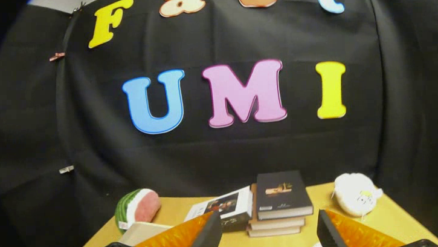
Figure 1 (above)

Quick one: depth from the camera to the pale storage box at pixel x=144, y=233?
43cm
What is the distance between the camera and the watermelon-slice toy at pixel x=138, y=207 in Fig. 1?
64cm
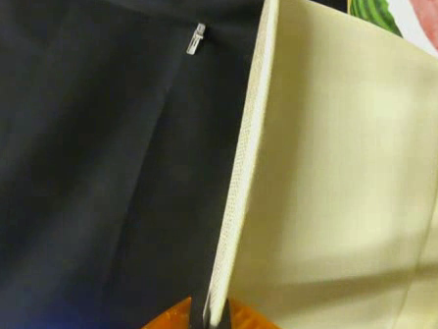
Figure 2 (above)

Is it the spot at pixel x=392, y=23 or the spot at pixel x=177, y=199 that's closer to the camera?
The spot at pixel x=392, y=23
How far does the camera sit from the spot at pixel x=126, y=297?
85cm
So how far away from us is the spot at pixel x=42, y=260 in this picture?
77cm
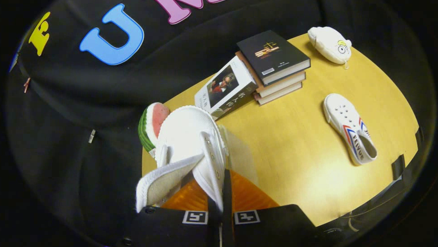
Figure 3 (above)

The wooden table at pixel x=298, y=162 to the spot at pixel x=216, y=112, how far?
31cm
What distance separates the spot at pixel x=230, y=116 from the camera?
52cm
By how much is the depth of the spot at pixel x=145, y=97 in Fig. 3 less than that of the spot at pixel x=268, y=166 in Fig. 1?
12cm
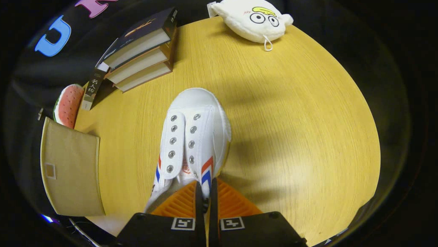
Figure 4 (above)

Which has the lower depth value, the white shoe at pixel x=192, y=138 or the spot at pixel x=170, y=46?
The white shoe at pixel x=192, y=138
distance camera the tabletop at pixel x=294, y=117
18cm
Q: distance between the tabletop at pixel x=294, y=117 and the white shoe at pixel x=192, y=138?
14cm
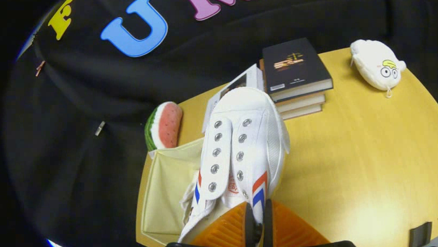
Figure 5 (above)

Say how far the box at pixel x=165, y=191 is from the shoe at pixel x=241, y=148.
41cm
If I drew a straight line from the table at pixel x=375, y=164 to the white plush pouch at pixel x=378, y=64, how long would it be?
30cm
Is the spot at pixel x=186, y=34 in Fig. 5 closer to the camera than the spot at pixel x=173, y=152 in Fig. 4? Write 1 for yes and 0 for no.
0
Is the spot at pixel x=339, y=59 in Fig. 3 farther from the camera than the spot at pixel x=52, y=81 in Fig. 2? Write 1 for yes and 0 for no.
0
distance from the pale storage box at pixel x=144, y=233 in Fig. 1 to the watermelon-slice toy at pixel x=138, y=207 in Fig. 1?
23cm
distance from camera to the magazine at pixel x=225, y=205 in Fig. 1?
59cm
